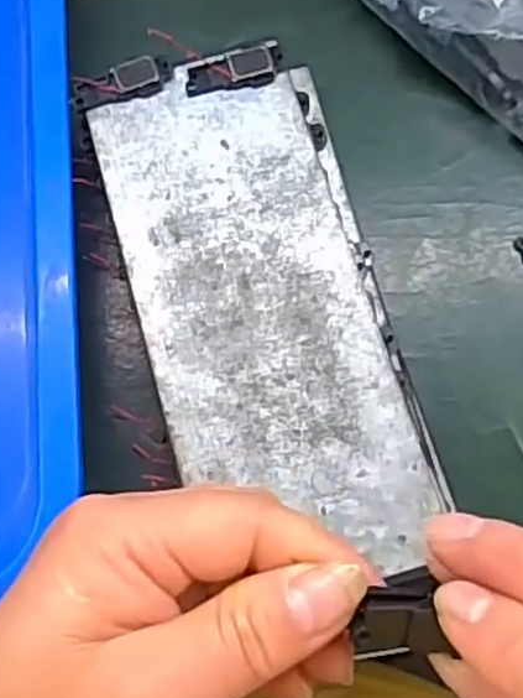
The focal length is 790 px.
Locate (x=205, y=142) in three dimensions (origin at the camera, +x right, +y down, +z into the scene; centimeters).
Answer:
(-2.1, -7.8, 29.0)

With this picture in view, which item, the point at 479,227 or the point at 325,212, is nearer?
the point at 325,212

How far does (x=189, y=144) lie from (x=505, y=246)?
13.7 cm

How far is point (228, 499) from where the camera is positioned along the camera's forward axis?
19.3 cm

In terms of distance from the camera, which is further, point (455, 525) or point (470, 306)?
point (470, 306)

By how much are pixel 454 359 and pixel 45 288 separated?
0.522 ft

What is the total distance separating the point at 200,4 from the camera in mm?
350

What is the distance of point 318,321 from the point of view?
27.6 cm

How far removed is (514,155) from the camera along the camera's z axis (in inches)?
13.27

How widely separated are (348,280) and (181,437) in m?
0.08

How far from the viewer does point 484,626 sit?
17.5cm

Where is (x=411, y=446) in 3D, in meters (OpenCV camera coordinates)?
(0.049, 0.032, 0.267)

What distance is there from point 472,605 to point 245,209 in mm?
158

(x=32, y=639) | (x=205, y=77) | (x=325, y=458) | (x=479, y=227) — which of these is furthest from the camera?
(x=479, y=227)

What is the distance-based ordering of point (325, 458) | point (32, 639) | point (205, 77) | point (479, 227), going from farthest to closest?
point (479, 227) > point (205, 77) > point (325, 458) > point (32, 639)

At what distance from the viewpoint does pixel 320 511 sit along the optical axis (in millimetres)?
262

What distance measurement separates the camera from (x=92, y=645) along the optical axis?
173mm

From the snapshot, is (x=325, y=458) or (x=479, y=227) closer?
(x=325, y=458)

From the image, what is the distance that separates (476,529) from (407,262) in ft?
0.51

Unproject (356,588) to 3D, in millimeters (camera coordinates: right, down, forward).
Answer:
(22, 55, 187)

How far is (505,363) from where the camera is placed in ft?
1.04

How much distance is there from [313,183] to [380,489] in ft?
0.36

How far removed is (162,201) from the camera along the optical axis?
0.28 metres
